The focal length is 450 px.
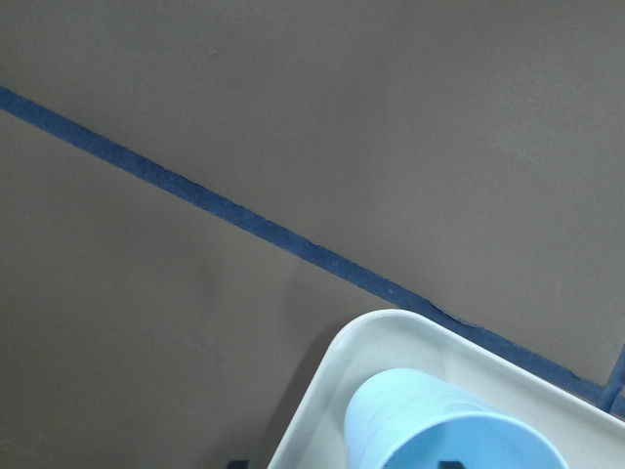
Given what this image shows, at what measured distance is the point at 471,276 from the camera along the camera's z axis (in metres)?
0.235

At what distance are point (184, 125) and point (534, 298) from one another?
200 millimetres

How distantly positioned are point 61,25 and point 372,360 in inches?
8.68

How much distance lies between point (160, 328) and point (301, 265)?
7.5cm

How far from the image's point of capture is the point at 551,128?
0.238 meters

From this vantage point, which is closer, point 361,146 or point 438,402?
point 438,402

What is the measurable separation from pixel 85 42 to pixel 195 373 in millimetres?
167

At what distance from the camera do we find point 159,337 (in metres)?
0.221

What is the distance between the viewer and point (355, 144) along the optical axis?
229mm

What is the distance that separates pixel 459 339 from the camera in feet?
0.742

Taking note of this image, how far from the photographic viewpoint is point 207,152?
0.727 feet

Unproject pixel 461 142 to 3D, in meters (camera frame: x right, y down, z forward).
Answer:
(0.076, -0.049, 0.234)

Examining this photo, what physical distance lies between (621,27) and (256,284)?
236 mm

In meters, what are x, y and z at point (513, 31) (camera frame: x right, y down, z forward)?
(0.104, -0.107, 0.235)

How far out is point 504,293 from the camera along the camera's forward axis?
0.237 m

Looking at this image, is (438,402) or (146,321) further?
(146,321)

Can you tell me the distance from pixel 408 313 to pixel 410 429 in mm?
60

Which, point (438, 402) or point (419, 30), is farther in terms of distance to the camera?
point (419, 30)

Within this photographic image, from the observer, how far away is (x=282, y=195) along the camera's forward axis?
22.6 centimetres

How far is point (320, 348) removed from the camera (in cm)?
22.9

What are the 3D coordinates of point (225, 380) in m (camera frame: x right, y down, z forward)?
(-0.043, 0.071, 0.224)
